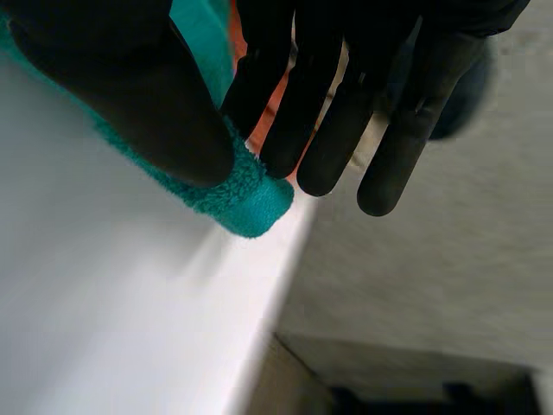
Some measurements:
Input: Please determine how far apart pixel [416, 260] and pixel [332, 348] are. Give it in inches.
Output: Somewhere around 22.9 in.
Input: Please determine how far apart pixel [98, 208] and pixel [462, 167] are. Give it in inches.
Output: Somewhere around 28.2 in.
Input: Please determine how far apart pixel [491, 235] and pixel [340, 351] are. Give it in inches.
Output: Somewhere around 29.0 in.
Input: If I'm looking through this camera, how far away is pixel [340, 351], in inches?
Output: Roughly 50.1 in.
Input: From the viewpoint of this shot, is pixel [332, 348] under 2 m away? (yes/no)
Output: yes
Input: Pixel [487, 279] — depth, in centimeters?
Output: Around 85.2 cm.
